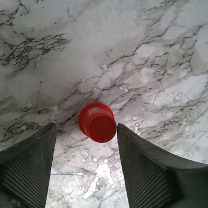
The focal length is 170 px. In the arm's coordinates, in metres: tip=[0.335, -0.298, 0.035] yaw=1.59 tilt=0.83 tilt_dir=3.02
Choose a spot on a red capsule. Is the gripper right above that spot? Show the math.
Red capsule: at (97, 122)
Going straight down, the gripper lands at: (80, 125)
Offset right in the image ≈ 0.012 m
Offset up in the image ≈ 0.006 m
Image right, in the arm's axes = (cos(yaw), sin(yaw)) = (cos(1.59), sin(1.59)) = (-0.019, 1.000)
Image up, in the arm's axes = (-sin(yaw), cos(yaw)) = (-1.000, -0.019)
Move = offset right * image right + offset up * image up = 0.012 * (-0.019, 1.000) + 0.006 * (-1.000, -0.019) = (-0.006, 0.012) m
New position = tip + move = (0.335, -0.298) + (-0.006, 0.012) = (0.329, -0.286) m
Distance to move = sqrt((-0.006)^2 + 0.012^2) = 0.013 m
Lined up (within 0.02 m)? 0.013 < 0.02, so yes
